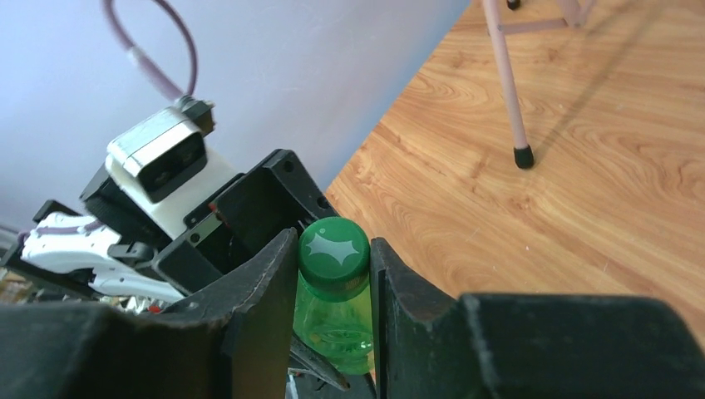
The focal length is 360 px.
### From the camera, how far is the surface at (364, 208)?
Somewhere near 0.630 m.

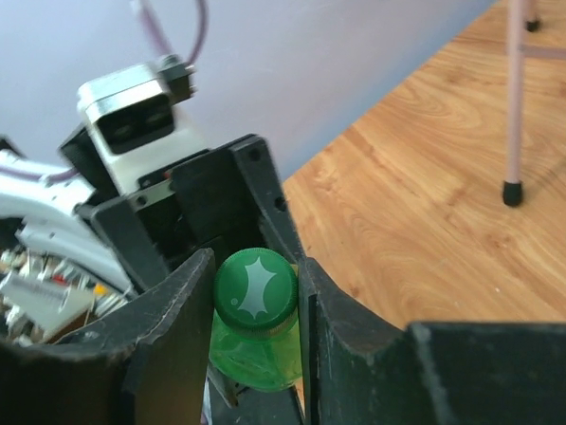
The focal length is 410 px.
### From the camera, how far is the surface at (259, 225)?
Somewhere near 0.259 m.

